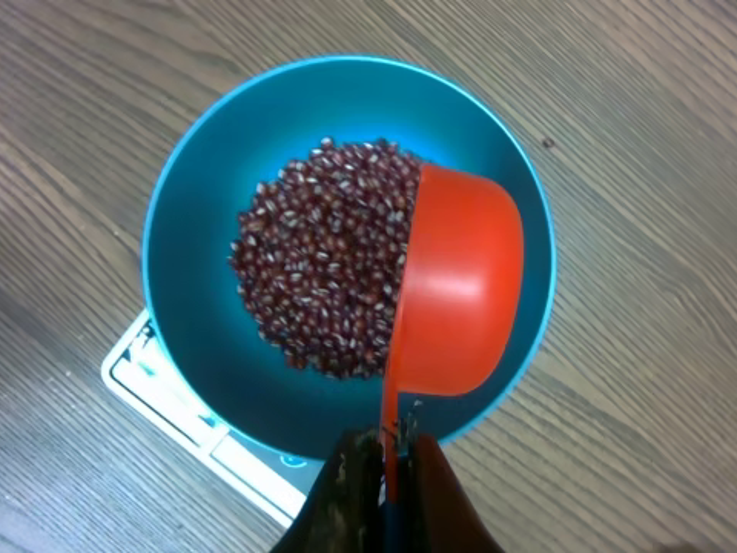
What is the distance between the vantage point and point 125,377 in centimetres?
29.0

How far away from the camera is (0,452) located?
0.306 m

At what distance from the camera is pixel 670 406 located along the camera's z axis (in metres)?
0.304

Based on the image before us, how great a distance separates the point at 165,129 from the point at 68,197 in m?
0.069

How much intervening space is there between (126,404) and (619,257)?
12.38 inches

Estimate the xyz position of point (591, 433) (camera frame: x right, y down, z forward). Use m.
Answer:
(0.141, 0.099, 0.305)

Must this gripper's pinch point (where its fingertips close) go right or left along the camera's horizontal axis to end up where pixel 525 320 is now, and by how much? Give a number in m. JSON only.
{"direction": "right", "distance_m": 0.062}

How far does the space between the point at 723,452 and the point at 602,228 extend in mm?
166

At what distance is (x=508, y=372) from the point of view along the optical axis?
0.675 ft

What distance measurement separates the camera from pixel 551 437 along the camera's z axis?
305mm

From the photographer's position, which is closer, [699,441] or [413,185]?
[413,185]

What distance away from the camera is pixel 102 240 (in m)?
0.304

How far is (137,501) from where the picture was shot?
12.06 inches

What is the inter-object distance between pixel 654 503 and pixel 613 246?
0.546 ft

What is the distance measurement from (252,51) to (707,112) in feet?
0.945

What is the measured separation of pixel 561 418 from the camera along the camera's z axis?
0.999 feet

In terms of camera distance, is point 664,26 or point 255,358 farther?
point 664,26

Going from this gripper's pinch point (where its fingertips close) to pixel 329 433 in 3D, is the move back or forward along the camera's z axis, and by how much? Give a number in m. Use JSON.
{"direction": "forward", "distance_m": 0.128}

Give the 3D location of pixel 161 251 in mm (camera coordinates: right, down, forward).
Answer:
(-84, -10, 209)

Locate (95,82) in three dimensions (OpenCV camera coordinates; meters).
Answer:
(-0.160, -0.115, 0.303)

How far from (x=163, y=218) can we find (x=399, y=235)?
0.347 feet

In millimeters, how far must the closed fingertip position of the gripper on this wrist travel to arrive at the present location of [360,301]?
154

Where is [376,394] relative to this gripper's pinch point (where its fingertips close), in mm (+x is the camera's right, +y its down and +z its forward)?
(-2, 25, 157)

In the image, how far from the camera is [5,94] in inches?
11.95
